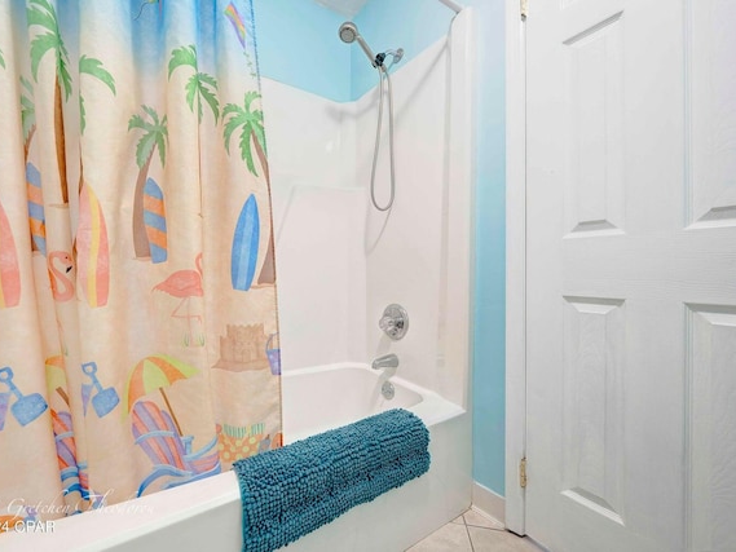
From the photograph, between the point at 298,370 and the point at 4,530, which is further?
the point at 298,370

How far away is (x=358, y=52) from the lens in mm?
1774

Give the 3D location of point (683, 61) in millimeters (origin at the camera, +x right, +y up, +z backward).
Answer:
(688, 468, -731)

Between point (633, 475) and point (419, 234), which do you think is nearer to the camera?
point (633, 475)

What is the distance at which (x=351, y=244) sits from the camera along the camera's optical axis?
68.1 inches

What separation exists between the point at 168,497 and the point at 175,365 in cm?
26

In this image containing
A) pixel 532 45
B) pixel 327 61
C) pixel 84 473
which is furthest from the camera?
pixel 327 61

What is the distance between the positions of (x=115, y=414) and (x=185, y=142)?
0.59 metres

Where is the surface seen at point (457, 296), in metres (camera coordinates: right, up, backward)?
(0.32, -0.07, -1.20)

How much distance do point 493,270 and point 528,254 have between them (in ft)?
0.42

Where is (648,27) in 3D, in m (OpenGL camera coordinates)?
(0.65, 0.58, -0.78)

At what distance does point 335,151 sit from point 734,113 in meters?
1.44

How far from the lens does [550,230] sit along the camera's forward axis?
0.98 metres

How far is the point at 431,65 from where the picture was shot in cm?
134

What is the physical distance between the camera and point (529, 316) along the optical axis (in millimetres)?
1033

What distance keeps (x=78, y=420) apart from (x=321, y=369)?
3.24 ft

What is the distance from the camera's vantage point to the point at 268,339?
842 mm

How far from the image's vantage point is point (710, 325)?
709mm

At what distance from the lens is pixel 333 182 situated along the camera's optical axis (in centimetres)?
177

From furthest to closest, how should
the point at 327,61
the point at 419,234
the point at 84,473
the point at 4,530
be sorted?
the point at 327,61, the point at 419,234, the point at 84,473, the point at 4,530

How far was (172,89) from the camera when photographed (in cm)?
75

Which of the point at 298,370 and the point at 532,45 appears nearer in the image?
the point at 532,45

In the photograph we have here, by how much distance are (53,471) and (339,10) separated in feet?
6.90
